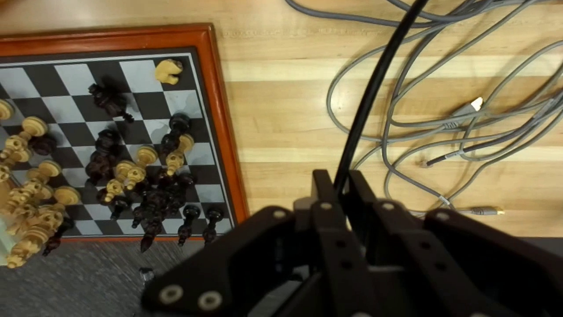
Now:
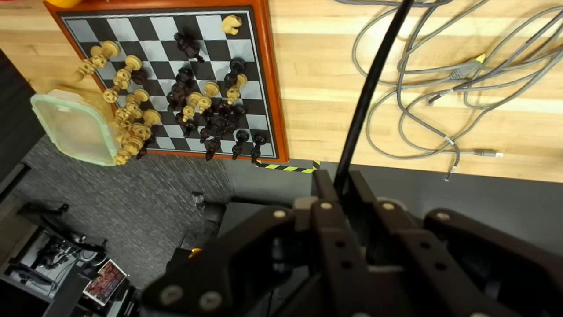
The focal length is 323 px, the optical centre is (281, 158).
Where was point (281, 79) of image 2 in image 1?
[238, 138]
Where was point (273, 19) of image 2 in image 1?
[224, 64]
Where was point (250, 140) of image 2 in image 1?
[201, 216]
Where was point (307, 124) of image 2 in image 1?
[274, 191]
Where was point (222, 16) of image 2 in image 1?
[156, 60]
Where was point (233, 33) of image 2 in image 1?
[172, 82]
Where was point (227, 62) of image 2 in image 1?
[165, 120]
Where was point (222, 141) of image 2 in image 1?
[165, 221]
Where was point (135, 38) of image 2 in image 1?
[35, 94]
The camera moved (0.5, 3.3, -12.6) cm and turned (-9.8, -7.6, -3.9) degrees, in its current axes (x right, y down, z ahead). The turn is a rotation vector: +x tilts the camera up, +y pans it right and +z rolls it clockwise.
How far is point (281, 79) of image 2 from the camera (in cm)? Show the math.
Same point in image 1: (238, 138)
Lens distortion: small
Without the rotation = (238, 138) rotated by (9.8, 7.6, 3.9) degrees = (284, 80)
Shift in x = 284 - 281 = 3 px, too small to triangulate
Depth by eye ≈ 56.5 cm
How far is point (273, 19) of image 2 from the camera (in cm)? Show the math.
Same point in image 1: (224, 64)
Lens distortion: small
Without the rotation = (224, 64) rotated by (9.8, 7.6, 3.9) degrees = (274, 0)
Shift in y = 0 - 19 = -19 px
Pixels from centre = 0 - 158 = -158 px
Depth = (focal length · move down - pixels from centre · move ahead) / shift = (323 · 3.3 - (-158) · (-12.6)) / (-19) = (1065.9 - 1990.8) / (-19) = -924.9 / (-19) = 48.7 cm
